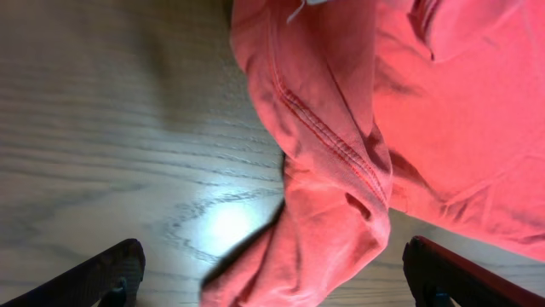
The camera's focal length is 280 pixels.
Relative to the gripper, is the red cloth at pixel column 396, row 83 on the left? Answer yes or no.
no

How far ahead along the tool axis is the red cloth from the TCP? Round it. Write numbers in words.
twelve centimetres

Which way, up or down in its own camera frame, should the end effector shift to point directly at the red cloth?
up

